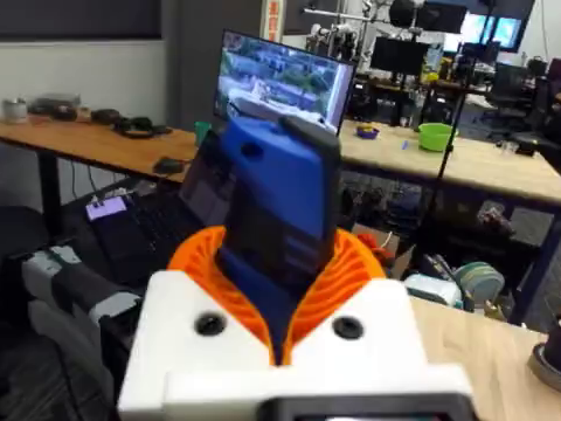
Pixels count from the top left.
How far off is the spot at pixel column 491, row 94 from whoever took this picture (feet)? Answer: approximately 20.3 ft
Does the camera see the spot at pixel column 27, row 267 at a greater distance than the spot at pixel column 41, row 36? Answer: no
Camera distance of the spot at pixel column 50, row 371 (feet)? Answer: approximately 5.3 ft
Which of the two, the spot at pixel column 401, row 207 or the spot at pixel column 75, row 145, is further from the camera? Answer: the spot at pixel column 401, row 207
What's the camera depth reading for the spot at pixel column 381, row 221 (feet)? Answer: approximately 9.5 ft
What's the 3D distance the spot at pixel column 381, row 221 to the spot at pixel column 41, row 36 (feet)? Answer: approximately 7.5 ft
